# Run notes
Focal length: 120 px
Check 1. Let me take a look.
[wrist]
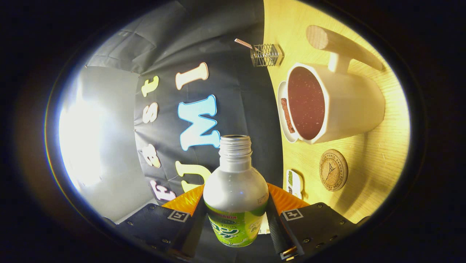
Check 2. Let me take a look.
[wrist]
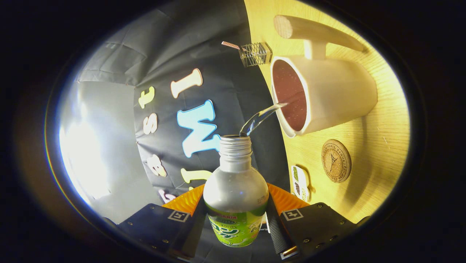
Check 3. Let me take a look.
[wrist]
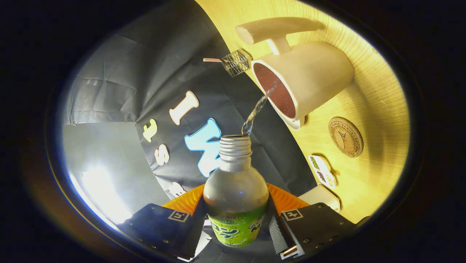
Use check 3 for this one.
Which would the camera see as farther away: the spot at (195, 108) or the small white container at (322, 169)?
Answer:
The spot at (195, 108)
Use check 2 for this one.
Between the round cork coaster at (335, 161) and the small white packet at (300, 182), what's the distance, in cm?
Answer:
21 cm
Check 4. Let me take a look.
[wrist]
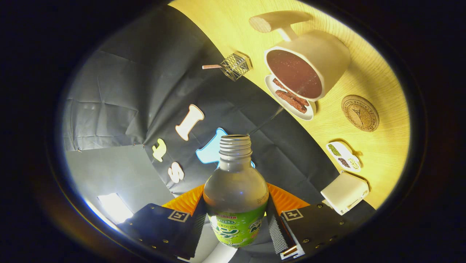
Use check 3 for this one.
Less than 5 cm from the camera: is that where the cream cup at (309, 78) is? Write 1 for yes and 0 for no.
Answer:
0
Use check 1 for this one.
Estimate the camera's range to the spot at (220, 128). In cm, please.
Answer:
67 cm
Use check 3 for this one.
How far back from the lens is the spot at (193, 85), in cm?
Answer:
77 cm
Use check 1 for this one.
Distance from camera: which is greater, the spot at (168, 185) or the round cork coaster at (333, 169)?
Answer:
The spot at (168, 185)
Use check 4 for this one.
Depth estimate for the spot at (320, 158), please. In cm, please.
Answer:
52 cm
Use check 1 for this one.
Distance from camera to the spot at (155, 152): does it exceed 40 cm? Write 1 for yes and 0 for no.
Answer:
1
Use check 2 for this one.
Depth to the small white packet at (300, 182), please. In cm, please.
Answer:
31 cm
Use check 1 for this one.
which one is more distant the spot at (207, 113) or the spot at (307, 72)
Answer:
The spot at (207, 113)
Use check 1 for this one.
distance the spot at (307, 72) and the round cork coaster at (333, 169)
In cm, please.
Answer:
18 cm
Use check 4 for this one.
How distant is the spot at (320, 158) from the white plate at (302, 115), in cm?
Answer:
36 cm
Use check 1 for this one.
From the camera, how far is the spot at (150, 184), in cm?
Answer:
87 cm
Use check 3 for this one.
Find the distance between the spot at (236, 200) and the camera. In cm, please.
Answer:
9 cm
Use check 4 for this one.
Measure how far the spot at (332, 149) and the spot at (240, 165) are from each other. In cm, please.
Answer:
40 cm
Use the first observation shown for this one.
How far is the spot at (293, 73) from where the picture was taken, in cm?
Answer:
9 cm
